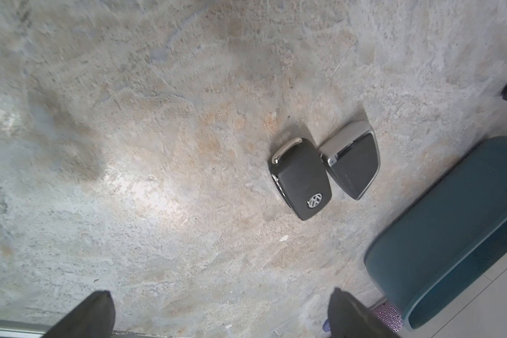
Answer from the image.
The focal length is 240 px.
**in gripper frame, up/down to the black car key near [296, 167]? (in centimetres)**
up by 1.5cm

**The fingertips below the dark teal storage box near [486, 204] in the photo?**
yes

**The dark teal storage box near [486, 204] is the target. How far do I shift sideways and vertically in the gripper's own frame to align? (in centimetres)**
right by 26.6cm, down by 5.9cm

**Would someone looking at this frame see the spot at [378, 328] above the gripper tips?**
no

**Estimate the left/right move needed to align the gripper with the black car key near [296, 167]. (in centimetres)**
right by 4.6cm

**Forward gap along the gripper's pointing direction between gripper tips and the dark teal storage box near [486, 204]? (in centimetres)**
13.9cm

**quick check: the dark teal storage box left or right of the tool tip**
right

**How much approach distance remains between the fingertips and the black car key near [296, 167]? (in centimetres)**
7.3cm

